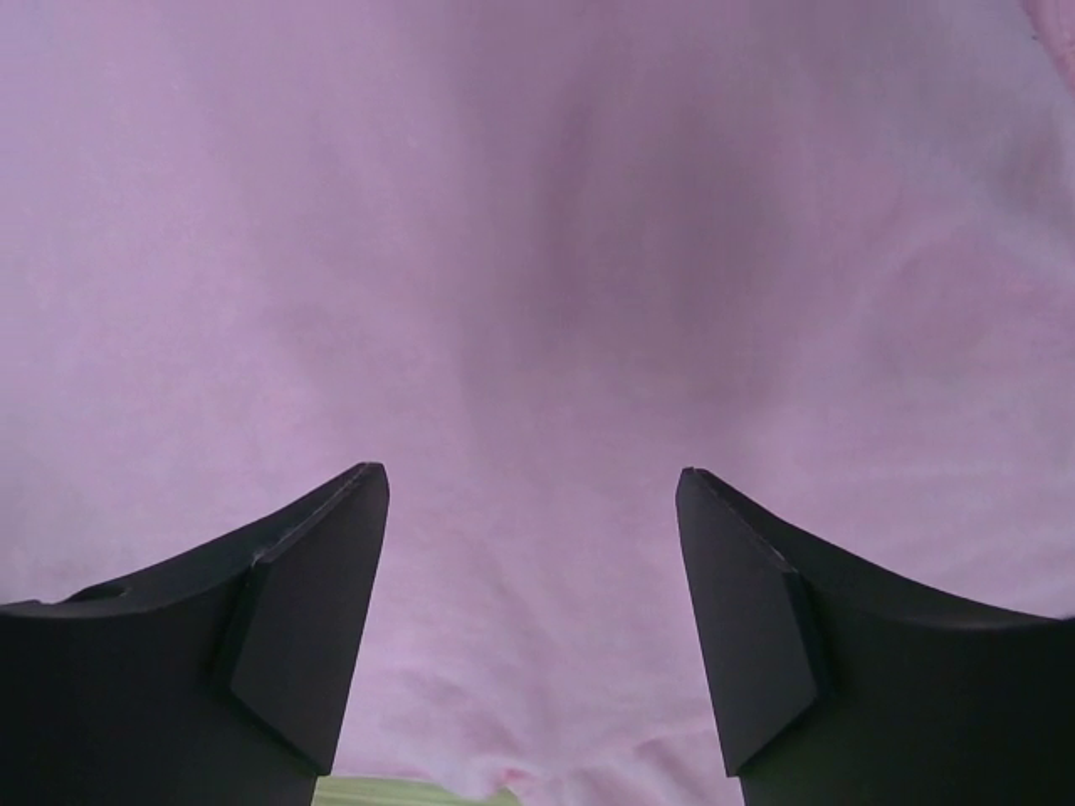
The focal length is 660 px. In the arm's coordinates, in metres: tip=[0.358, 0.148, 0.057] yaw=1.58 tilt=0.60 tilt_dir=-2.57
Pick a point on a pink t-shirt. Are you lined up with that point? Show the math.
Pink t-shirt: at (543, 256)
Going straight down, the gripper lands at: (583, 412)
Offset right in the picture ≈ -0.012 m
Offset up in the picture ≈ 0.044 m
Picture right, in the arm's axes = (cos(yaw), sin(yaw)) = (cos(1.58), sin(1.58)) = (-0.009, 1.000)
Picture up, in the arm's axes = (-sin(yaw), cos(yaw)) = (-1.000, -0.009)
Move = offset right · picture right + offset up · picture up = -0.012 · (-0.009, 1.000) + 0.044 · (-1.000, -0.009) = (-0.044, -0.012) m
Target = tip + move = (0.358, 0.148) + (-0.044, -0.012) = (0.314, 0.136) m
Distance to move = √((-0.044)² + (-0.012)²) = 0.046 m
Lined up (within 0.02 m)? 0.046 ≥ 0.02, so no
